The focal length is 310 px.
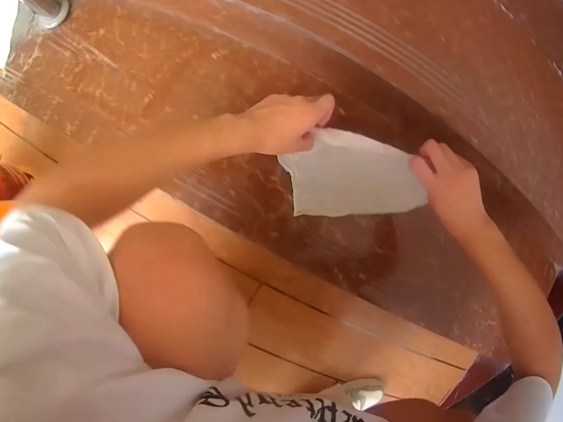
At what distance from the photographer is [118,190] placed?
30.2cm

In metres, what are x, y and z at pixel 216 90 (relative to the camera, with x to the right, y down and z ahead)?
(-0.110, -0.212, 0.511)

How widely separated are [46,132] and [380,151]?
0.805 m

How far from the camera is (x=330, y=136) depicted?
448mm

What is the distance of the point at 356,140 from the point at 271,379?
0.639 metres

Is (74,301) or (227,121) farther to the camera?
(227,121)

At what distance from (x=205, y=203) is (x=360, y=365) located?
0.639m

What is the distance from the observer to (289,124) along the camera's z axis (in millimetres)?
381

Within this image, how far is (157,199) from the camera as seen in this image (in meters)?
0.732

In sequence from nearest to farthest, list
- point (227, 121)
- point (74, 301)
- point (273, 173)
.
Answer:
point (74, 301), point (227, 121), point (273, 173)

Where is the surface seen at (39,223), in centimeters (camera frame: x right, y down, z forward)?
(-18.4, 1.5, 18.8)

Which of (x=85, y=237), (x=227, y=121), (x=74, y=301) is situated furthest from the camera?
(x=227, y=121)

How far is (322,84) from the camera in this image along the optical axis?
533 millimetres

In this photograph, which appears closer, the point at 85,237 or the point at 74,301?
the point at 74,301

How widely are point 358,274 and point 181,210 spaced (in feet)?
1.415

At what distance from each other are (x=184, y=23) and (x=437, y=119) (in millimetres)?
480

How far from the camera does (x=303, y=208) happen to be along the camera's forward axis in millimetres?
544

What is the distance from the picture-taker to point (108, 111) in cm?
49.4

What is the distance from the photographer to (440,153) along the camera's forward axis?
1.243ft

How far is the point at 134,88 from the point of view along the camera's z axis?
0.494m

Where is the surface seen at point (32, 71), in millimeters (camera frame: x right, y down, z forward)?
(-533, -303, 464)

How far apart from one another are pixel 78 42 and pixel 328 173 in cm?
56.9
